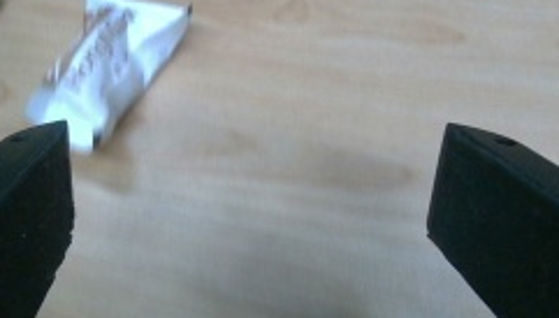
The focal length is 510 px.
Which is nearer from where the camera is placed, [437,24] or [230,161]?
[230,161]

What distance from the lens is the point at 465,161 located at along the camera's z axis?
9.4cm

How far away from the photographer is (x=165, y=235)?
0.14m

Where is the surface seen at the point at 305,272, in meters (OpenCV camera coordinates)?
(0.006, 0.030, 0.137)

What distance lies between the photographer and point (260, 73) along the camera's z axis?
171 mm

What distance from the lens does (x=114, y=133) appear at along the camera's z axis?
157mm

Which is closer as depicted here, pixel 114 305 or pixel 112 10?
pixel 114 305

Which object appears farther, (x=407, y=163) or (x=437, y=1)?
(x=437, y=1)

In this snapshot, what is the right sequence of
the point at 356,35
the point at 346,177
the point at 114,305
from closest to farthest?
1. the point at 114,305
2. the point at 346,177
3. the point at 356,35

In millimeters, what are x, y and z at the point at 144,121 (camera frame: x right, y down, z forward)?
(-44, -12, 159)

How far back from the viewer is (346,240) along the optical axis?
14.2 centimetres

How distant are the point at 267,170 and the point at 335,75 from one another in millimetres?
42

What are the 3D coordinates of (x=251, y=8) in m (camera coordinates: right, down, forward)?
(-0.011, -0.056, 0.186)

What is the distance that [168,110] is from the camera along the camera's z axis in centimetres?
16.2

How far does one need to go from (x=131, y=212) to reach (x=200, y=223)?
0.82 inches

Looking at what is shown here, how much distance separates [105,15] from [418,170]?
0.11m

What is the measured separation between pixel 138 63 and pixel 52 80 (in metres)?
0.03

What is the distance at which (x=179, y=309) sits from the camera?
13.0 centimetres

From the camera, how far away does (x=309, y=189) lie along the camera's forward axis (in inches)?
5.88

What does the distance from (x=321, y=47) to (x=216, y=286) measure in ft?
0.29

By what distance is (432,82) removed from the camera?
17.0 cm

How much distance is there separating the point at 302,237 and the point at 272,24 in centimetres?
8.1

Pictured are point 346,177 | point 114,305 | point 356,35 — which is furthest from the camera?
point 356,35
